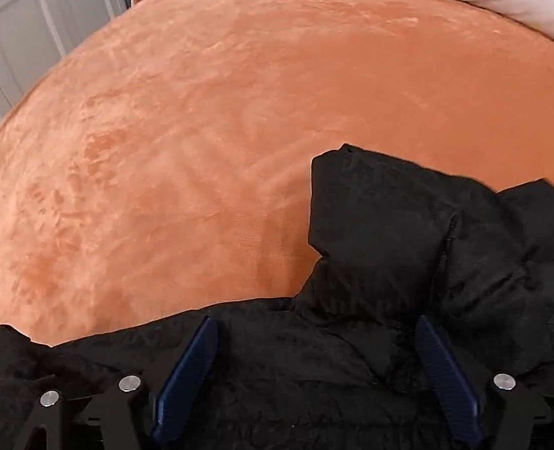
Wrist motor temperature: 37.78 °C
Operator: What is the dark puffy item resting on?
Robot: The dark puffy item is resting on a soft, plush-looking cover.
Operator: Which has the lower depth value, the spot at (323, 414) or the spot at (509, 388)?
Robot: The spot at (509, 388)
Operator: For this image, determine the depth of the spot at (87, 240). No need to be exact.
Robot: 0.17 meters
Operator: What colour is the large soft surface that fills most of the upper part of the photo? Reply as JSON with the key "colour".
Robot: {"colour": "orange"}
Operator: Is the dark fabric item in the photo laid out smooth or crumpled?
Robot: Crumpled
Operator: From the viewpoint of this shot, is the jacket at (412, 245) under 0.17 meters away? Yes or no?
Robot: Yes
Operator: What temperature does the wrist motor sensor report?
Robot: 37.78 °C
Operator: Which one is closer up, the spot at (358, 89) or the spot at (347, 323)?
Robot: The spot at (347, 323)
